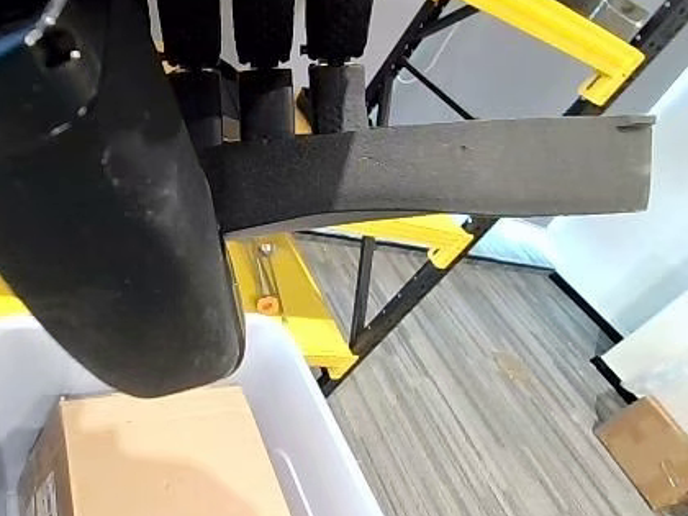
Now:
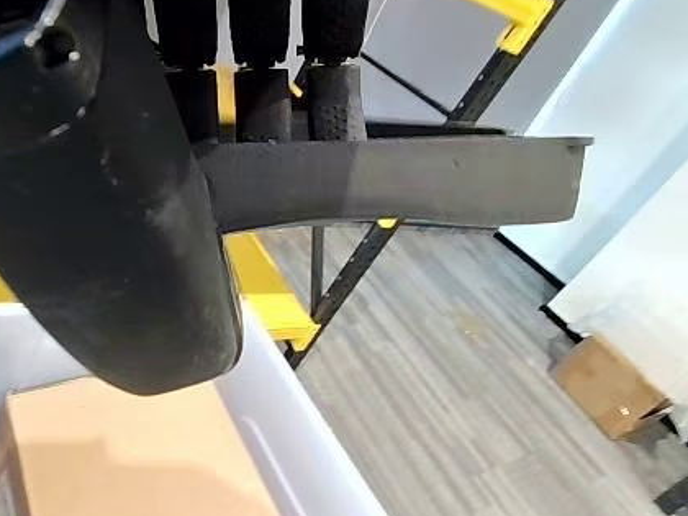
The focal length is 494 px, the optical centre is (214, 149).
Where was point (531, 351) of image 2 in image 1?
[577, 405]
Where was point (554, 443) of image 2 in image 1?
[593, 504]
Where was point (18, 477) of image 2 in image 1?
[66, 481]
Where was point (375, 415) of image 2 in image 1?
[407, 452]
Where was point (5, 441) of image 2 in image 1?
[55, 443]
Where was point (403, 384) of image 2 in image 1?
[438, 424]
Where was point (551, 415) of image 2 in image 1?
[592, 475]
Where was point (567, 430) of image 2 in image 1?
[608, 492]
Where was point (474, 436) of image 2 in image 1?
[508, 488]
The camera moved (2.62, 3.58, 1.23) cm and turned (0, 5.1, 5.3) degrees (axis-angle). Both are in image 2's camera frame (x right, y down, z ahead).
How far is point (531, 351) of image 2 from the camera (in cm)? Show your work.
Same point in image 1: (577, 405)
Lens distortion: small
With the camera's turn undone = (577, 405) rotated by (0, -5.1, -5.3) degrees = (534, 359)
Disparity in y = 359 - 351 = 8 px, too small to triangulate
Depth ≈ 179.9 cm
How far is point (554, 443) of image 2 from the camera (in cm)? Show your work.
Same point in image 1: (593, 504)
Lens distortion: small
With the camera's turn undone = (593, 504) rotated by (0, -5.1, -5.3) degrees = (556, 449)
Disparity in y = 449 - 443 = 6 px, too small to triangulate
Depth ≈ 143.1 cm
